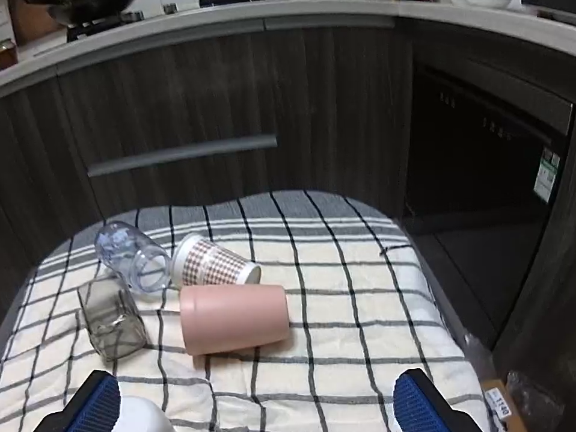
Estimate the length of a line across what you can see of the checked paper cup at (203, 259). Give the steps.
Real size ≈ 8.6 cm
Edge pixels: (172, 262), (244, 257)
Size in pixels = √((244 - 172)² + (262 - 257)²) = 72 px
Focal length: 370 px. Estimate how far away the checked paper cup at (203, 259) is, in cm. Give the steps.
Depth = focal length × real size / size in pixels = 370 × 8.6 / 72 = 44.2 cm
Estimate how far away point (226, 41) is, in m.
0.826
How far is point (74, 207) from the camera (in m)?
1.111
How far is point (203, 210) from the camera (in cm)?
62.7
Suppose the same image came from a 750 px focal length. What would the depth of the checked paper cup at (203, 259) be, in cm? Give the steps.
Depth = focal length × real size / size in pixels = 750 × 8.6 / 72 = 89.6 cm
